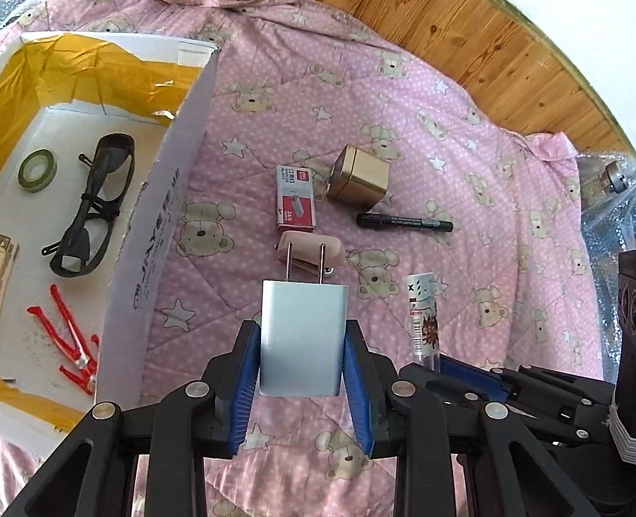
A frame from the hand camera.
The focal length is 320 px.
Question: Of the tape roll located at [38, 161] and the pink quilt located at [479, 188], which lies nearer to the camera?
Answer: tape roll

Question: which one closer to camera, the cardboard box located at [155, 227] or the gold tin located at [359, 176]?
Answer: cardboard box

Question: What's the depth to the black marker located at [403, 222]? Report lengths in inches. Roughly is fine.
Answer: 14

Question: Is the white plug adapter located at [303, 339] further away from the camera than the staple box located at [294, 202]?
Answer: No

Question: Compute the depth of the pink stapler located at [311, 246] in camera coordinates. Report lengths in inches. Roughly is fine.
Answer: 11

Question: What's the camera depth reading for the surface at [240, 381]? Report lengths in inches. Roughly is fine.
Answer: 3

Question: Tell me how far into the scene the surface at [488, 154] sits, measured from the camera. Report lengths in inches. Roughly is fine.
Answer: 19

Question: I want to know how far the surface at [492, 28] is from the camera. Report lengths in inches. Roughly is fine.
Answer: 14

